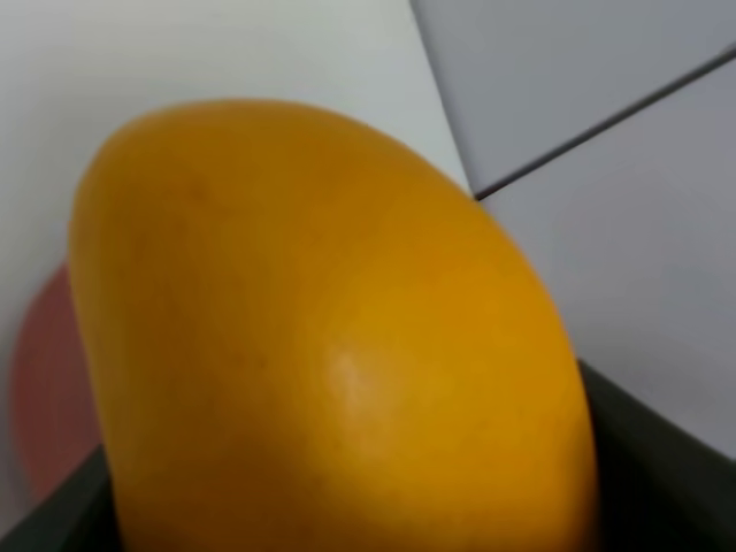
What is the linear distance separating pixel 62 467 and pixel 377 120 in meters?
0.187

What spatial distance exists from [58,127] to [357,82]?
13.0 cm

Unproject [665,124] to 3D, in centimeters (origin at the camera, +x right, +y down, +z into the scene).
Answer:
(12.3, -6.3, 28.6)

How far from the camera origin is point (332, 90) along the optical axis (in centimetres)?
27.7

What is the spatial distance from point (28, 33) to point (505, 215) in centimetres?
22.6

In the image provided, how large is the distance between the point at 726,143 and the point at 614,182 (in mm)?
48

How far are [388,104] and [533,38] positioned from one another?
0.242ft

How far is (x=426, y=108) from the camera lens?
1.054 feet

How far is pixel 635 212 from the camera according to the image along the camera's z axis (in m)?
0.304

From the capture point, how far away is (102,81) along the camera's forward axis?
0.211 m

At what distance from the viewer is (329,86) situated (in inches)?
10.89

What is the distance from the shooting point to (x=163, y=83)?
22.5cm

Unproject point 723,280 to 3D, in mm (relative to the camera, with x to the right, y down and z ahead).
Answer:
(145, 0, 283)

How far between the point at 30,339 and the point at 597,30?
247mm

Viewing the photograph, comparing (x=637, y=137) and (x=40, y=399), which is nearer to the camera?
(x=40, y=399)

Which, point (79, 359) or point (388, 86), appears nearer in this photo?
point (79, 359)

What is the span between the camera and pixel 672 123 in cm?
28.4

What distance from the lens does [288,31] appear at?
0.268 metres

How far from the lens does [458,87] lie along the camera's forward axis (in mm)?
342

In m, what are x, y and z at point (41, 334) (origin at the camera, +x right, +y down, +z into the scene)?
(-0.079, 0.014, 0.172)
